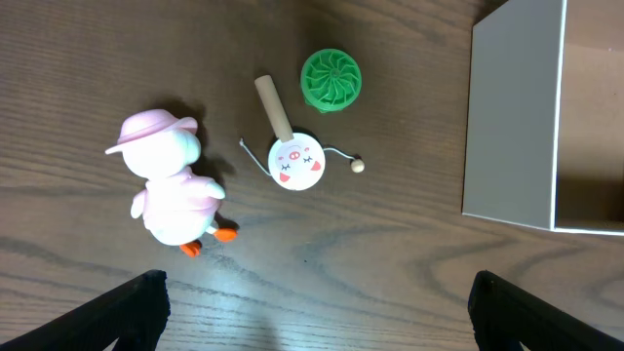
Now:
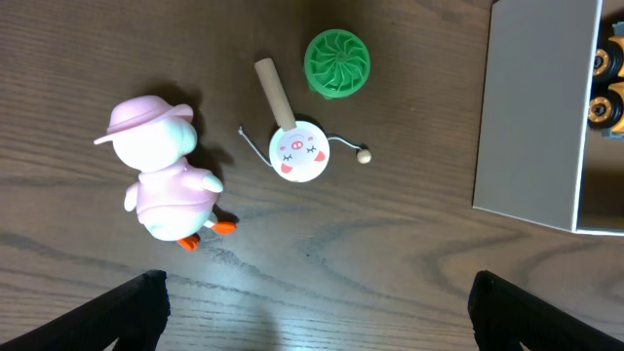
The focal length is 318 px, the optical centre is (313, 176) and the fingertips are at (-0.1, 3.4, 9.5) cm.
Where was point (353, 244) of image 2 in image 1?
[349, 250]
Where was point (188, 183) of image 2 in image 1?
[192, 190]
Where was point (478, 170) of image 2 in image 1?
[465, 178]
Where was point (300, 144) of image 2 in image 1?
[297, 155]
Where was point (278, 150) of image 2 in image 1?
[276, 160]
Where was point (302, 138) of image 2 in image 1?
[299, 149]
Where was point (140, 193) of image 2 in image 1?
[147, 200]
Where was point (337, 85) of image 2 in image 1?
[331, 99]
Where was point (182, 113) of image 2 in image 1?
[187, 125]
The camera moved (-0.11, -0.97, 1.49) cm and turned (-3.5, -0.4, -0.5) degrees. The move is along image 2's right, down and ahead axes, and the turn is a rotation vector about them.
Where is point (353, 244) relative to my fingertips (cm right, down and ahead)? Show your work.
In image 1: (349, 250)
Lens distortion: small
Corrected for the turn = (349, 250) rotated by (3.5, 0.4, 0.5) degrees = (350, 230)
Shift in y = 230 - 244 = -14 px
Pixels from centre = 230 - 176 = 54 px
Depth = (focal length * move down - pixels from centre * move ahead) / shift = (318 * (-0.97) - 54 * 1.49) / (-14) = (-308.46 - 80.46) / (-14) = -388.92 / (-14) = 27.8 cm
Right of the camera = (x - centre x) * depth / focal length = (353 - 313) * 27.8 / 318 = 3.5 cm
Down from the camera = (y - centre y) * depth / focal length = (244 - 176) * 27.8 / 318 = 5.9 cm
From the fingertips = (right, down, depth) - fingertips = (3.5, 5.9, 27.8) - (-0.1, 3.4, 9.5) = (3.6, 2.5, 18.3) cm
Is that point where the fingertips would close? no
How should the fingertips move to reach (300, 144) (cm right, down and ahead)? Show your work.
In image 1: (297, 155)
Lens distortion: small
Corrected for the turn = (297, 155) rotated by (3.5, 0.4, 0.5) degrees = (299, 135)
Shift in y = 135 - 144 = -9 px, too small to triangulate
Depth ~ 25.8 cm
Right of the camera = (x - centre x) * depth / focal length = (300 - 313) * 25.8 / 318 = -1.1 cm
Down from the camera = (y - centre y) * depth / focal length = (144 - 176) * 25.8 / 318 = -2.6 cm
From the fingertips = (right, down, depth) - fingertips = (-1.1, -2.6, 25.8) - (-0.1, 3.4, 9.5) = (-1.0, -6.0, 16.3) cm
Is that point where the fingertips would close? no
